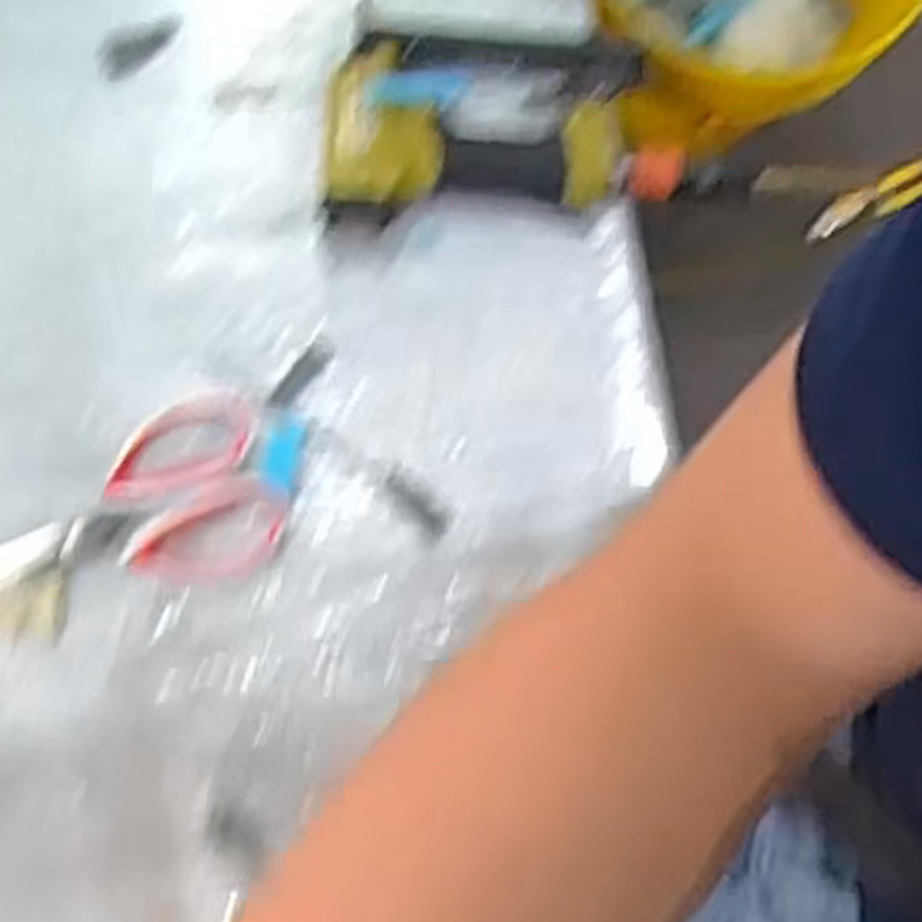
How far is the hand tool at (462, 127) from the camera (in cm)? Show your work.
Edge pixels: (323, 127), (624, 142)
Actual span parallel to the image plane ≈ 18.2 cm
Span in the image = √((624 − 323)² + (142 − 127)²) = 301 px
Focal length ≈ 1210 px
Distance = focal length × actual span / span in the image = 1210 × 18.2 / 301 = 73.2 cm
